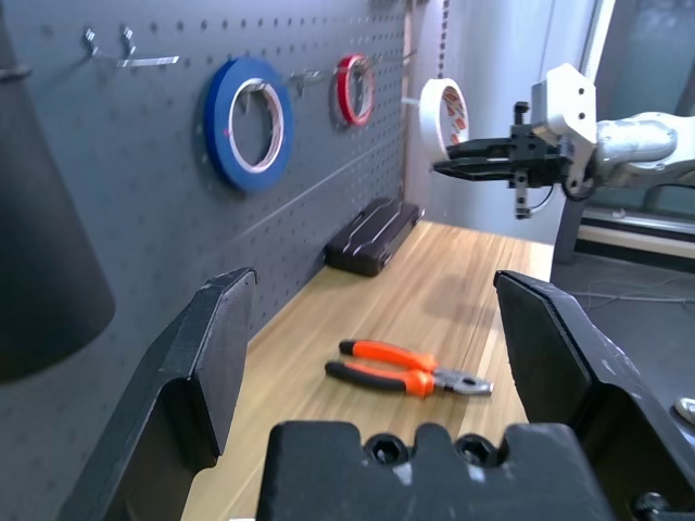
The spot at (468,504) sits 2.1 inches from the camera.
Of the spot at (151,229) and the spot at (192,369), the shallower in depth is the spot at (192,369).
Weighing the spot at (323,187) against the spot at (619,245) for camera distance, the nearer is the spot at (323,187).
